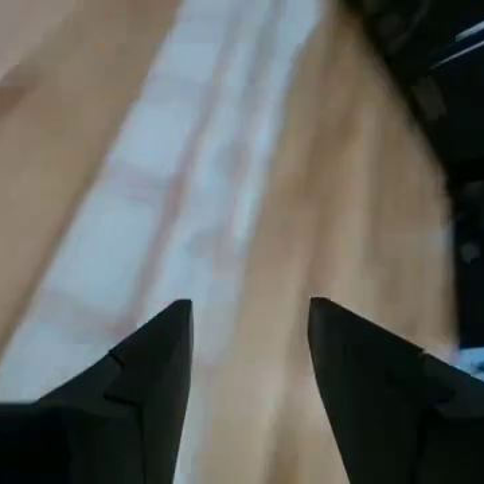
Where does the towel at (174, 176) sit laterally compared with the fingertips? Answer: Approximately 3.5 cm left.
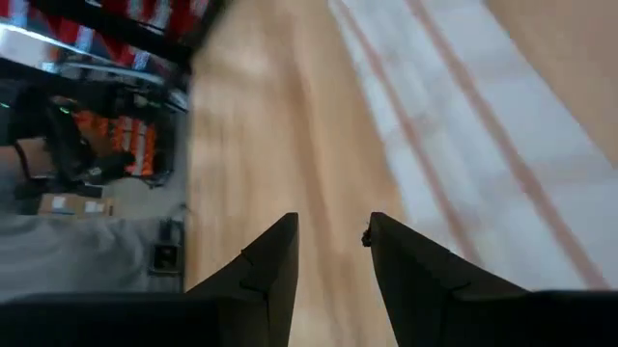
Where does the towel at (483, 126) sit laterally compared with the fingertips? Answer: Approximately 9.6 cm right.
